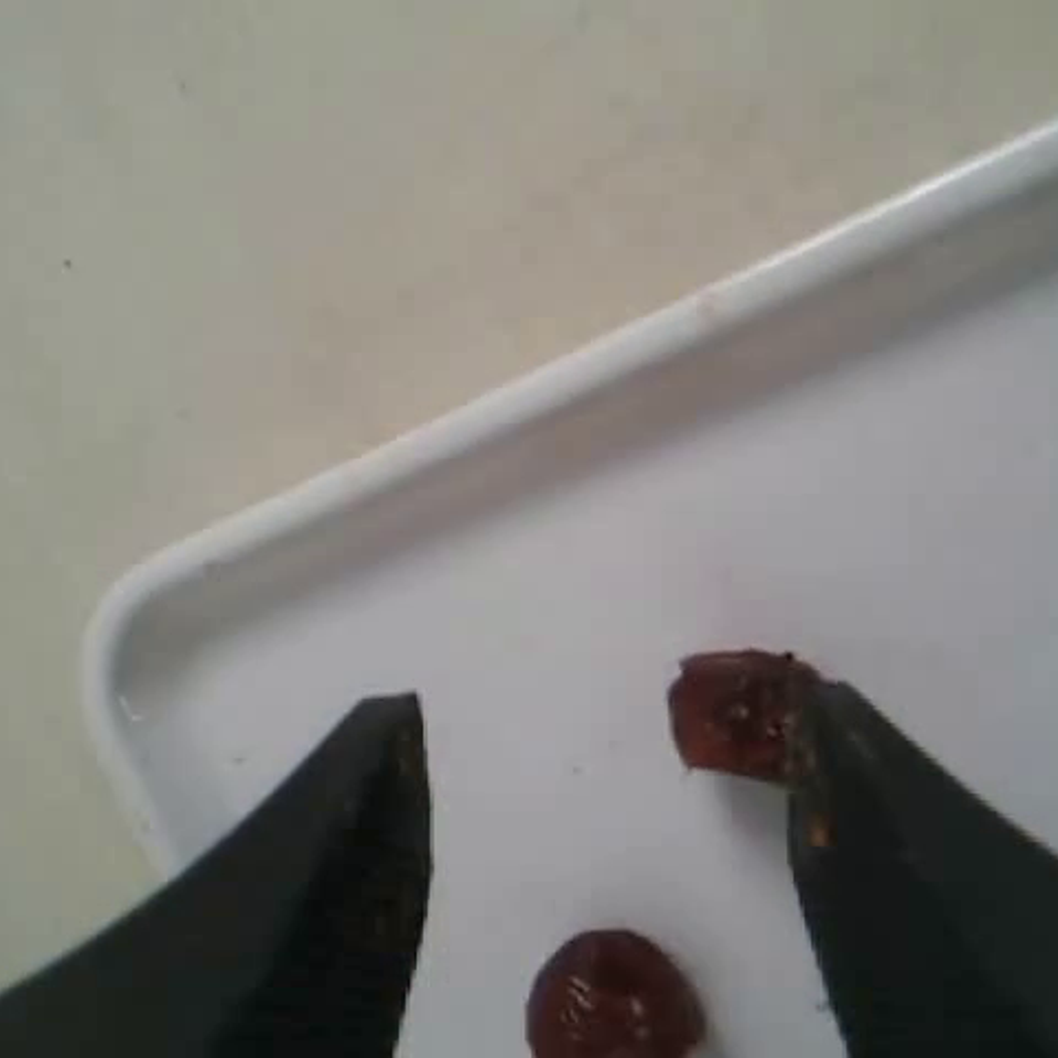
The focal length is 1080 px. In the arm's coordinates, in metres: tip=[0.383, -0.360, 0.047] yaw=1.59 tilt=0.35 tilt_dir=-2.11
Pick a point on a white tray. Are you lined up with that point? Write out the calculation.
White tray: at (887, 457)
Spot straight below the gripper: (710, 609)
Error right in the picture ≈ 0.027 m
Error up in the picture ≈ 0.026 m
Picture right, in the arm's axes = (cos(yaw), sin(yaw)) = (cos(1.59), sin(1.59)) = (-0.019, 1.000)
Picture up, in the arm's axes = (-sin(yaw), cos(yaw)) = (-1.000, -0.019)
Move = error right × picture right + error up × picture up = 0.027 × (-0.019, 1.000) + 0.026 × (-1.000, -0.019) = (-0.027, 0.027) m
Goal = tip + move = (0.383, -0.360) + (-0.027, 0.027) = (0.356, -0.333) m
Distance to move = √((-0.027)² + 0.027²) = 0.038 m
Lined up (within 0.02 m)? 0.038 ≥ 0.02, so no
